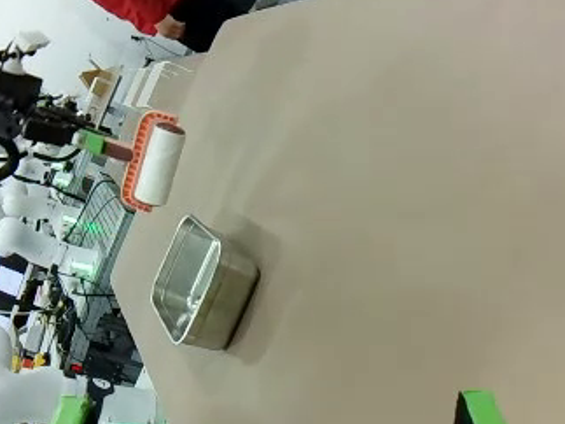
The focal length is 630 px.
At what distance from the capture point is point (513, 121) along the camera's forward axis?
44.0 centimetres

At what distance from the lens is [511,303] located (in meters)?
0.38

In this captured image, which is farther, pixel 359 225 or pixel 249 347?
pixel 249 347

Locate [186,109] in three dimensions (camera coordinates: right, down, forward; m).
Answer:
(-0.194, -0.207, 1.262)

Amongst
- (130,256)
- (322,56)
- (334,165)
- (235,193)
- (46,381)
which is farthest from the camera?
(130,256)

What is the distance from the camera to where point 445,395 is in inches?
15.67

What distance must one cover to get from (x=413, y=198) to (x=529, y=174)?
11.9 centimetres

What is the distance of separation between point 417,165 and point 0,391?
2.790ft

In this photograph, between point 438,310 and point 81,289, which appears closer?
point 438,310

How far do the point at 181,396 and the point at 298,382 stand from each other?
0.26 metres

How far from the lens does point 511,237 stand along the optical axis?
0.40m

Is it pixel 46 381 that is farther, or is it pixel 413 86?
pixel 46 381

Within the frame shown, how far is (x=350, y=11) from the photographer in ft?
2.49

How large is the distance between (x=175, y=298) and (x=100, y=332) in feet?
5.25

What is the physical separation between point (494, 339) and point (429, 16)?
0.35m

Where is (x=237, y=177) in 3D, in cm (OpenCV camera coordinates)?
(-6.2, -4.7, 86.7)

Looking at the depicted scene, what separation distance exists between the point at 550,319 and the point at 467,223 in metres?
0.11

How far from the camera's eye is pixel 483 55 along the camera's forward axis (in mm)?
499

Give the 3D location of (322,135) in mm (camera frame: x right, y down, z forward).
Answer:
(44, -84, 693)

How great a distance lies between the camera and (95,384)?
3.720 feet

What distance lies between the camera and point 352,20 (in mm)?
742

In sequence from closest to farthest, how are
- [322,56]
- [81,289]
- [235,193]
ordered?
1. [322,56]
2. [235,193]
3. [81,289]

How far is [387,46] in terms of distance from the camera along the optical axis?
2.114 feet
